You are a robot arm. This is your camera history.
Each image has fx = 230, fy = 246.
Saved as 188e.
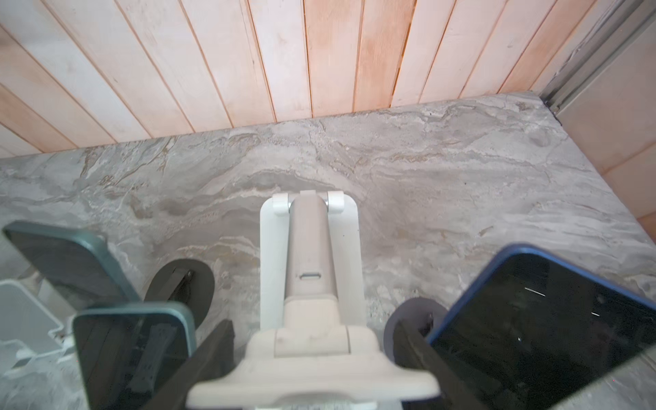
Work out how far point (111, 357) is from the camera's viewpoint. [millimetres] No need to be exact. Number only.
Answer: 140
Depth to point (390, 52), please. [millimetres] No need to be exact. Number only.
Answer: 329
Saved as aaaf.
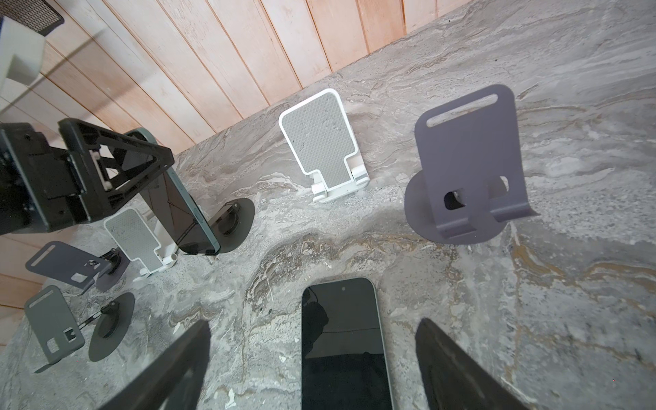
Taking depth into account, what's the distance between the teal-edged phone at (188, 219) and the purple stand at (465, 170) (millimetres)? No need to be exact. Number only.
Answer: 273
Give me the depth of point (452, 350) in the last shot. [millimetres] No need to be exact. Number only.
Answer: 74
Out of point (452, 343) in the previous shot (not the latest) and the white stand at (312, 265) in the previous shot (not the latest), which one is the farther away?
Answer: point (452, 343) in the previous shot (not the latest)
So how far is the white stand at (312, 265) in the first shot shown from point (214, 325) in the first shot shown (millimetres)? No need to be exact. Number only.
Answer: 220
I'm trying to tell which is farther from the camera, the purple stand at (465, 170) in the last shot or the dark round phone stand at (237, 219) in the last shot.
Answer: dark round phone stand
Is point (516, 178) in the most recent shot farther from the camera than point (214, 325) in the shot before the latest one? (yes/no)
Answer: no
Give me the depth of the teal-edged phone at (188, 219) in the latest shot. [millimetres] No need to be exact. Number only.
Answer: 266
